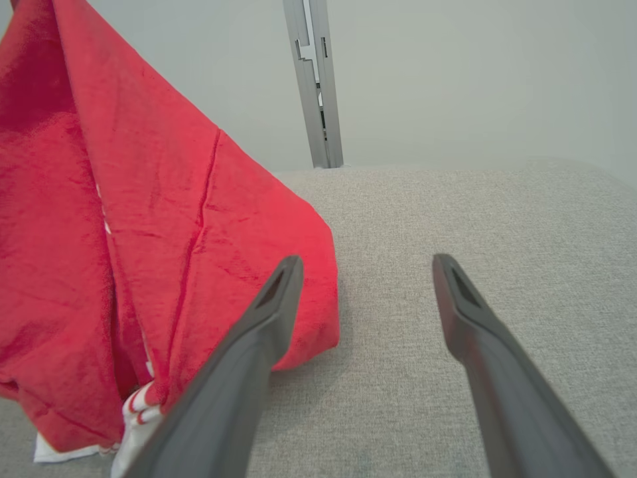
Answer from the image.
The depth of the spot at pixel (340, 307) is 22.9 centimeters.
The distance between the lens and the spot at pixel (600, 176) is 34.5 centimeters.
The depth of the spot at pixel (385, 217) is 31.4 centimeters.
